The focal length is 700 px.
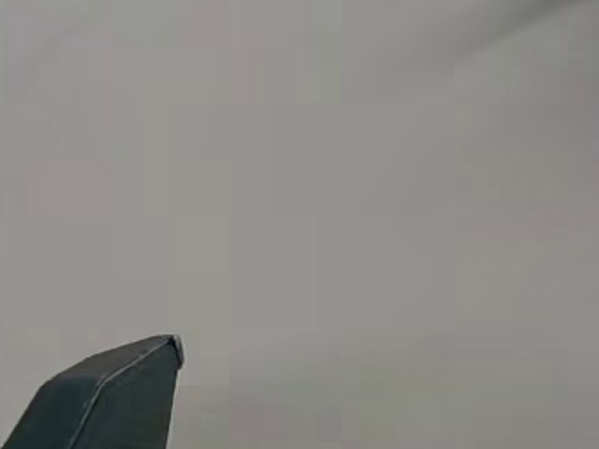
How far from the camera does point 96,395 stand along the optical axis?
70 millimetres

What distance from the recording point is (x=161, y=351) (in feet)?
0.296

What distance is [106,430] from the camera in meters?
0.070

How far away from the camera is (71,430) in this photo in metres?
0.065
